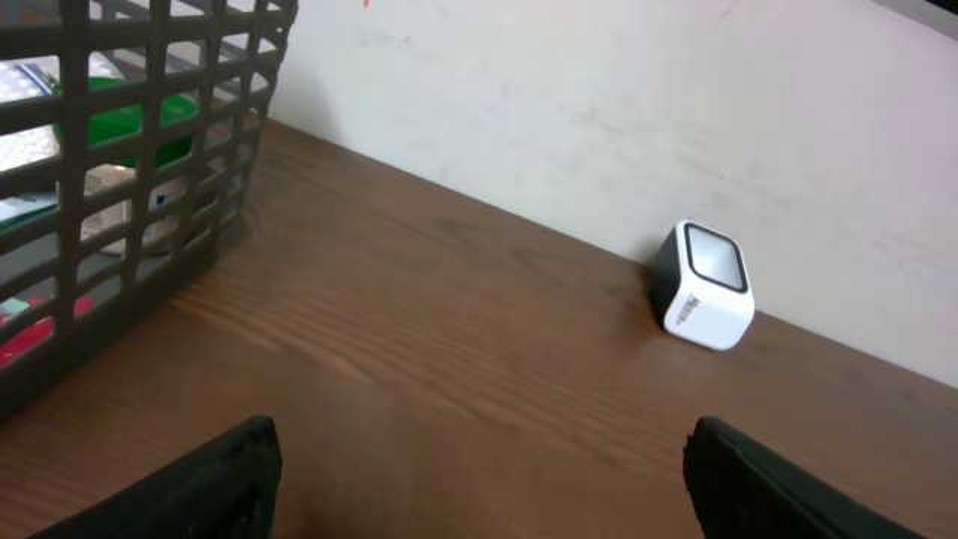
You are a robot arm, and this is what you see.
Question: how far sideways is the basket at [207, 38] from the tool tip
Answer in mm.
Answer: 120 mm to the left

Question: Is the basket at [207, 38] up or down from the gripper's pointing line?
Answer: up

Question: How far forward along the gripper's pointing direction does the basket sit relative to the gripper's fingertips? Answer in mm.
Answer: approx. 162 mm

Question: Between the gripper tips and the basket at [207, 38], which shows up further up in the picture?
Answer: the basket at [207, 38]

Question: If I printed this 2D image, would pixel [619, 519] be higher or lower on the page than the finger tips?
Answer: lower

